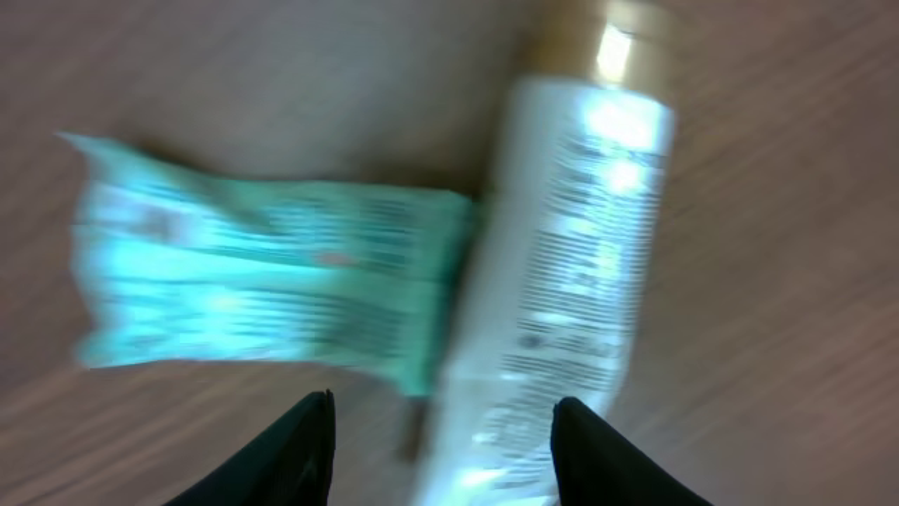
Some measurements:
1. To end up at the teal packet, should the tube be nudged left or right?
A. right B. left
B. left
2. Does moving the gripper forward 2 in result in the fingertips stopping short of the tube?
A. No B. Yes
B. Yes
